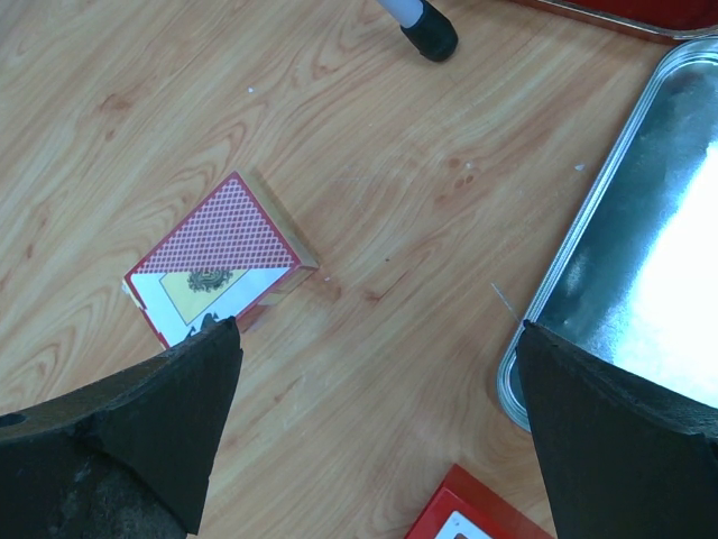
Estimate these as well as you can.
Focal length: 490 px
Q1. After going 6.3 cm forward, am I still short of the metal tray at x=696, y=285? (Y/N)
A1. N

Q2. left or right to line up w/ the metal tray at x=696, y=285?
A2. right

